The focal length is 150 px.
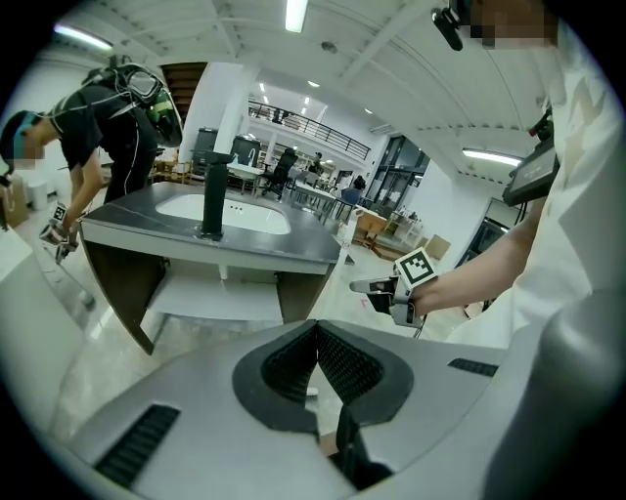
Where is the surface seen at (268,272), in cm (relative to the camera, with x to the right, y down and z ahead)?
(-29.8, 15.9, 93.4)

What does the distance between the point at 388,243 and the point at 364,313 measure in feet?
7.649

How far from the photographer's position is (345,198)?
3352mm

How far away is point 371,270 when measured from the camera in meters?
2.167

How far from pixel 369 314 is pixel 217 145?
3165mm

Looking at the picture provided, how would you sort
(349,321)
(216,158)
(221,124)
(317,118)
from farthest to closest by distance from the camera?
(317,118) → (221,124) → (349,321) → (216,158)

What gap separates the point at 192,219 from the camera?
1.059ft

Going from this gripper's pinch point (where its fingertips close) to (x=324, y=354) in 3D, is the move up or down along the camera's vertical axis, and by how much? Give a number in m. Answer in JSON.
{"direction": "down", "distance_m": 0.024}

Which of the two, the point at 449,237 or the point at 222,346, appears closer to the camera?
the point at 222,346

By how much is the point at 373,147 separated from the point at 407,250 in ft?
17.555

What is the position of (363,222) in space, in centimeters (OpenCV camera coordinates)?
(99.2, -53.9, 287.9)

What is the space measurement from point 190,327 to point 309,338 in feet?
3.344

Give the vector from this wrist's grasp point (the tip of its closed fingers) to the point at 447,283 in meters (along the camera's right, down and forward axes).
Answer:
(0.244, 0.013, 0.110)

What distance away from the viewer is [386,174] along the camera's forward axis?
5.152 metres

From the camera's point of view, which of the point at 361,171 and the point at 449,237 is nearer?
the point at 449,237

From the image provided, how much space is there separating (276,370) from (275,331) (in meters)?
0.026

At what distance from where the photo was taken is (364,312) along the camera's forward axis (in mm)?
1338

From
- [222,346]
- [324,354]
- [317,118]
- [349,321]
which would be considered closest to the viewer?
[222,346]

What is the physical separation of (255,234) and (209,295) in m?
0.624

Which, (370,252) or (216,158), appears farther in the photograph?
(370,252)

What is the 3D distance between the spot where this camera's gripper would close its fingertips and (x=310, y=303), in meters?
0.453

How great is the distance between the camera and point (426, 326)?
4.500 feet

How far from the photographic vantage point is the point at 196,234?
0.278 m

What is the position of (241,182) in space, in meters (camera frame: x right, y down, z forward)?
(-1.349, -1.234, 2.433)

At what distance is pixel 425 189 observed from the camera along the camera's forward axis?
11.671ft

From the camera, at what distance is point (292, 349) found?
0.249 ft

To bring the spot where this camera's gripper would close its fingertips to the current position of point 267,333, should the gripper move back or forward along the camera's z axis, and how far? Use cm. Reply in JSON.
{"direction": "back", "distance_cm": 2.7}
